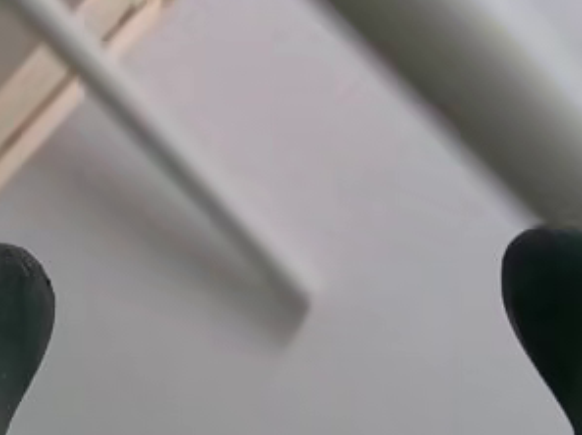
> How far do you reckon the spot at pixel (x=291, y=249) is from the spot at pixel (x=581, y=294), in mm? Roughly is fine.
Around 522 mm
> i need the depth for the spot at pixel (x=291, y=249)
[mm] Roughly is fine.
Around 608 mm
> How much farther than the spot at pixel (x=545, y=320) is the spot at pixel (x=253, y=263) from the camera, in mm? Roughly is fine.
Around 517 mm
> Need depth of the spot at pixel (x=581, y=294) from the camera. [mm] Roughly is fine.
Around 87 mm
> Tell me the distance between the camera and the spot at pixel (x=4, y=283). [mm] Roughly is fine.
Around 85 mm
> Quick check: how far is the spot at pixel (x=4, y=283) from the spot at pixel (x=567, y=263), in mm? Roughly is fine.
Around 62 mm
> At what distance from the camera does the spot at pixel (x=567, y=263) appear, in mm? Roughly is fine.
Around 91 mm
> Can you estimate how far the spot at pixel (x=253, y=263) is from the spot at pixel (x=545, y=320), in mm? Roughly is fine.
Around 520 mm
